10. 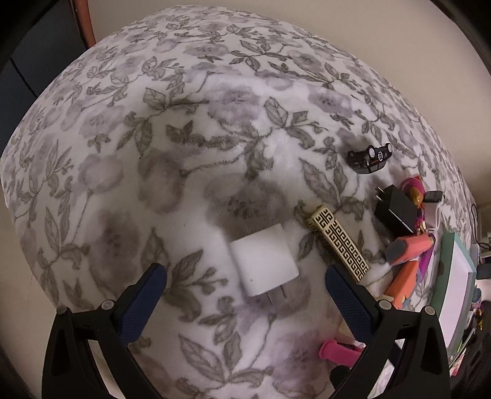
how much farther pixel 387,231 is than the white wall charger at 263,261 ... 50 millimeters
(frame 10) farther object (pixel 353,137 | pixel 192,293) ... pixel 353,137
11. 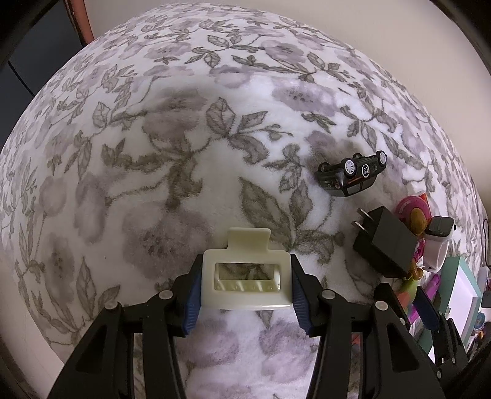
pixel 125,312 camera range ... 64 millimeters
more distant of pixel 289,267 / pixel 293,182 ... pixel 293,182
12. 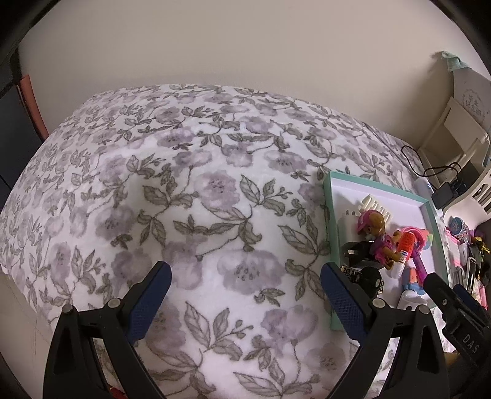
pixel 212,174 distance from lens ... 285 millimeters
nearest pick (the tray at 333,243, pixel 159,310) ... pixel 159,310
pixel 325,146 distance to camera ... 347 millimeters
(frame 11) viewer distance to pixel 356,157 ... 150 millimeters
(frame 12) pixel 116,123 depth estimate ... 355 millimeters
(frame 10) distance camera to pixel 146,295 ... 78 millimeters
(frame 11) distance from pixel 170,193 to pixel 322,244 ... 120 millimeters
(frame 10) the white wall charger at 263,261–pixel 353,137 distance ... 195 millimeters
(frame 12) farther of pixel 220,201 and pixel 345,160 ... pixel 345,160
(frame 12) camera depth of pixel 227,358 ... 159 millimeters
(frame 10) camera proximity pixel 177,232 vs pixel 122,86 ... pixel 177,232
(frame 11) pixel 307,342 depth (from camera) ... 115 millimeters
